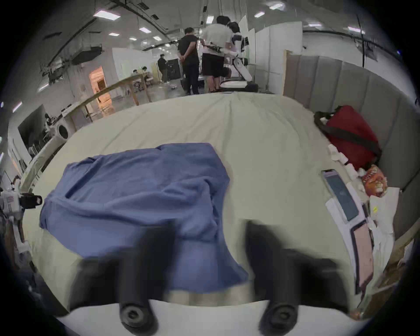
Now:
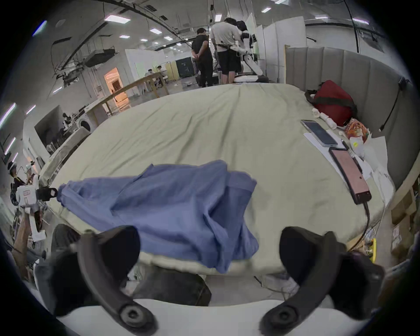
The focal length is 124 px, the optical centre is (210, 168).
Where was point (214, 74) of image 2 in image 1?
[200, 78]
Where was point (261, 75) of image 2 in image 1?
[250, 81]
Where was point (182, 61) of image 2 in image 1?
[169, 63]
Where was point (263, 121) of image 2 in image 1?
[272, 180]
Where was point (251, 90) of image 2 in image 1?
[245, 103]
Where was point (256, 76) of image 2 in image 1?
[245, 82]
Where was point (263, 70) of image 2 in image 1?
[252, 75]
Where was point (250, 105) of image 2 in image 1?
[249, 138]
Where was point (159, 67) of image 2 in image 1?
[145, 68]
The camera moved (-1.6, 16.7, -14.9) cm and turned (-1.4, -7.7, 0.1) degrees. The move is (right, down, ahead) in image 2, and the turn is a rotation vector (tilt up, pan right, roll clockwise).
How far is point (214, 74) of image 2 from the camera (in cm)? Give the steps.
In image 1: (200, 78)
Lens distortion: too large to triangulate
Estimated depth: about 282.9 cm
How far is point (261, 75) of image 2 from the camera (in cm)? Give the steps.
In image 1: (250, 81)
Lens distortion: too large to triangulate
Estimated depth: about 183.3 cm
